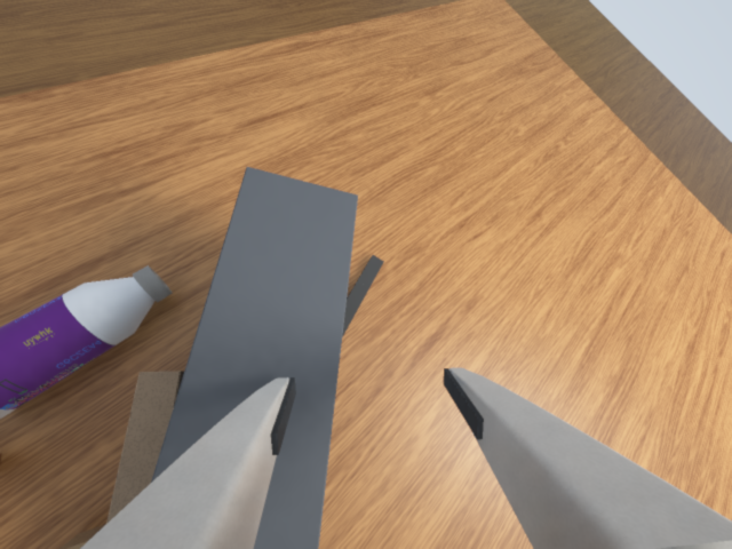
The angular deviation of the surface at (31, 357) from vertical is 62 degrees.
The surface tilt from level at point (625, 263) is 0 degrees.
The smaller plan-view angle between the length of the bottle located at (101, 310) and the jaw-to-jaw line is 41 degrees.
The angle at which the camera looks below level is 64 degrees.
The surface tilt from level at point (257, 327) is 0 degrees.
